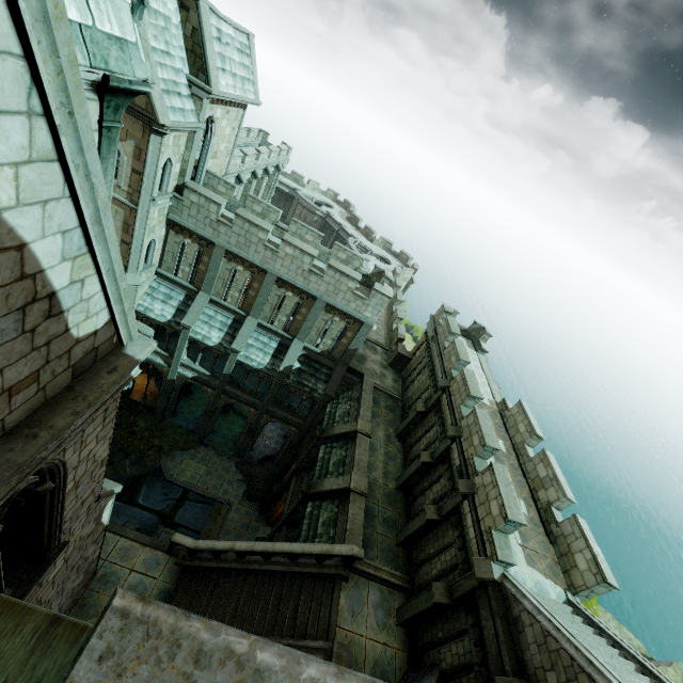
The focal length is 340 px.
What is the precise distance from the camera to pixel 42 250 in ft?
9.86

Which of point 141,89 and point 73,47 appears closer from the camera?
point 73,47

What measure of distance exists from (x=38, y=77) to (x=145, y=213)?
54.8 feet

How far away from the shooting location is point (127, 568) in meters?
13.5

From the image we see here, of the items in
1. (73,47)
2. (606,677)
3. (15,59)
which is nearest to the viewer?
(15,59)

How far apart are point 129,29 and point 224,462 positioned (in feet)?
84.6

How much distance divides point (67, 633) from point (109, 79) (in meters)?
4.75

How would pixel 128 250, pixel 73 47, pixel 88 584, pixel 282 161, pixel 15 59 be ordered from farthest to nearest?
pixel 282 161
pixel 128 250
pixel 88 584
pixel 73 47
pixel 15 59

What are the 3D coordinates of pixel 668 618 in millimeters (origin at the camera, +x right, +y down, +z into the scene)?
(52291, 44272, 54594)

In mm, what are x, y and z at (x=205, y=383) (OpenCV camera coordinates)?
(-9158, 2837, 22984)

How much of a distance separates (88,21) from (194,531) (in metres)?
24.5

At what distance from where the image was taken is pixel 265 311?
21.3 meters

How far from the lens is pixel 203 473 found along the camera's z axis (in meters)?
24.0

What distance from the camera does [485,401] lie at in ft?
61.8

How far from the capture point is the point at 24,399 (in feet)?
12.4

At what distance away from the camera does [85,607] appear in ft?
39.7

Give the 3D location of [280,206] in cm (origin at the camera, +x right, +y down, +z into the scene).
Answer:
(-964, -2121, 5366)

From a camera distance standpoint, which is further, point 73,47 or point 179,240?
point 179,240

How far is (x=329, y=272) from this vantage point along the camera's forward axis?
757 inches

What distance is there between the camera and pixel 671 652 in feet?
162

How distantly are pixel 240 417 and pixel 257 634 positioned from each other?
18.2 metres

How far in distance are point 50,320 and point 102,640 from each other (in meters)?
3.07

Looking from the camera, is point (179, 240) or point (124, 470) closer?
point (179, 240)
